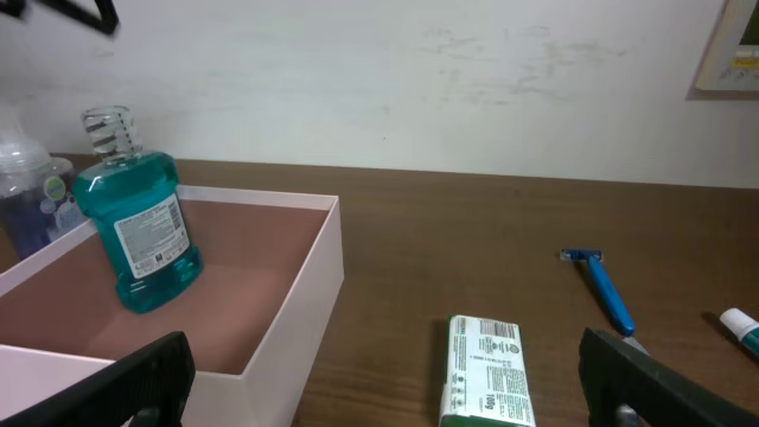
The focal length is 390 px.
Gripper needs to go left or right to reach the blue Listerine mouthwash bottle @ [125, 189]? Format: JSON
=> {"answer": "left"}
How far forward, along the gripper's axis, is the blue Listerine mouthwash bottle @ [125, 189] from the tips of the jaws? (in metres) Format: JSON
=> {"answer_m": 0.210}
